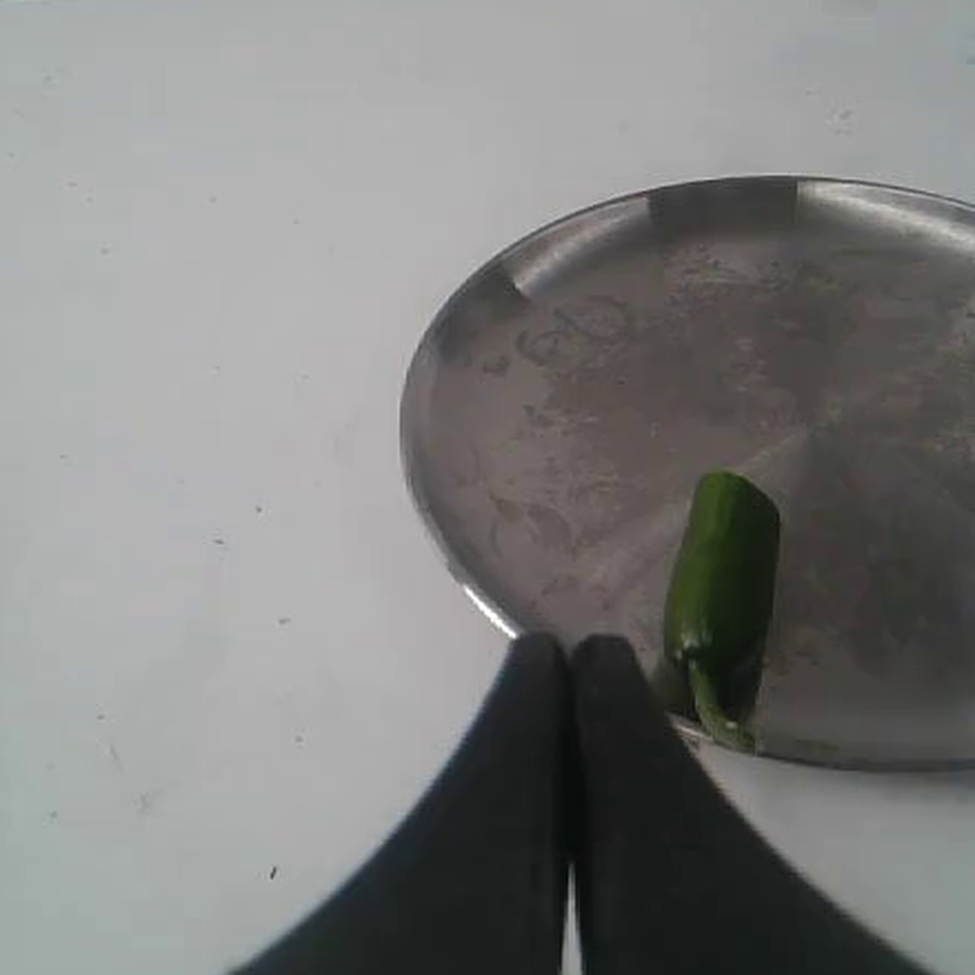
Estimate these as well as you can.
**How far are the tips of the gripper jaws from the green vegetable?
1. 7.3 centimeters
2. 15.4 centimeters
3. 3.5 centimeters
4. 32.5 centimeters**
2. 15.4 centimeters

